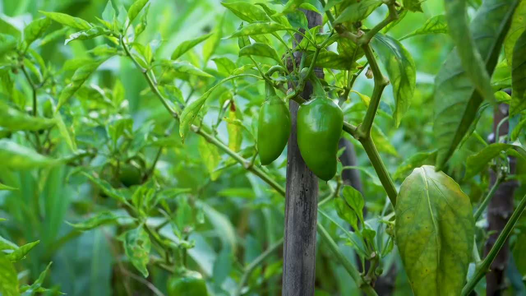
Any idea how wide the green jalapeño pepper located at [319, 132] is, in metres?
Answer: 0.030 metres
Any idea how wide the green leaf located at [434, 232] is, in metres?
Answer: 0.057 metres
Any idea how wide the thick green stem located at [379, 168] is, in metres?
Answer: 0.008 metres
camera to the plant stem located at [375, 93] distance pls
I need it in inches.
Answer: 20.4 inches
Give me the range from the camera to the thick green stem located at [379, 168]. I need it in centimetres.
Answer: 55.7 centimetres
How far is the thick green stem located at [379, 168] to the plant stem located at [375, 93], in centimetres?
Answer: 6.7 centimetres
